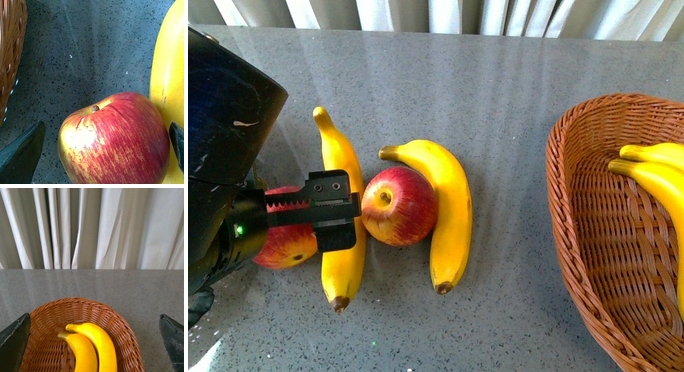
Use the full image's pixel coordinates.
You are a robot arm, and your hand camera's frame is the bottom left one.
the wicker basket seen at (123, 330) from gripper fingertips (inches): 9.2
